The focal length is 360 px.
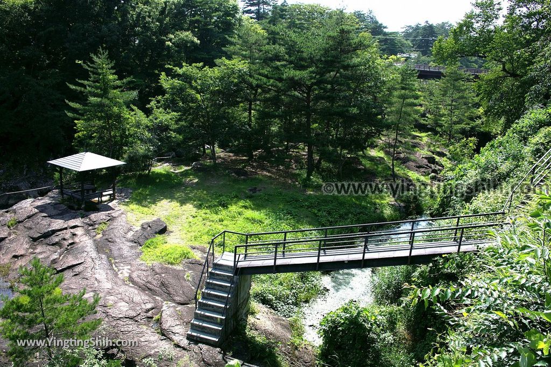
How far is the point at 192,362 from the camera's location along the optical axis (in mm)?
9062

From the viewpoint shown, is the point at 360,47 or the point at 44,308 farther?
the point at 360,47

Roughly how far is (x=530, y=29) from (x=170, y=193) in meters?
25.7

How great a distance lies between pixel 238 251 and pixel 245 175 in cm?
1043

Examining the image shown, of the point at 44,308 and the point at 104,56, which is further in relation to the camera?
the point at 104,56

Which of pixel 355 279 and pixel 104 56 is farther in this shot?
pixel 104 56

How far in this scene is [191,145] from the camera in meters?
24.5

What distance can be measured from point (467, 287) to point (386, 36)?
6868 cm

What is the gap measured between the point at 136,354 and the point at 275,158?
17056 mm

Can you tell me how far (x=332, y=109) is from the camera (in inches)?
898

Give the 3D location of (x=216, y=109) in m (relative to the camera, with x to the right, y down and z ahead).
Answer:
(-3.94, -4.93, 23.98)

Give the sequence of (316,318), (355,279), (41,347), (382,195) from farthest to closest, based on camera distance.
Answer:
(382,195), (355,279), (316,318), (41,347)

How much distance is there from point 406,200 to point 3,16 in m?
31.9

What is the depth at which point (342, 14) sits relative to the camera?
23.3 meters

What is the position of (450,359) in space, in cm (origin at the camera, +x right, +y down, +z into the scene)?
(252, 254, 521)

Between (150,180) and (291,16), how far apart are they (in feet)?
104

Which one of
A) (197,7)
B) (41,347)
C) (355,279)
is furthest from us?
(197,7)

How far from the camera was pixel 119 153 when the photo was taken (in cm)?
2164

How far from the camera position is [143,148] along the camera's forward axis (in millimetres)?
21000

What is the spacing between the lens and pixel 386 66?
98.1 feet

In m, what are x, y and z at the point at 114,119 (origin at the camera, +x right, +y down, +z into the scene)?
(-9.27, -3.70, 20.88)

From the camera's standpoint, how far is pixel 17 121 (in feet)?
88.1

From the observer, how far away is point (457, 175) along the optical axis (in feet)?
62.6
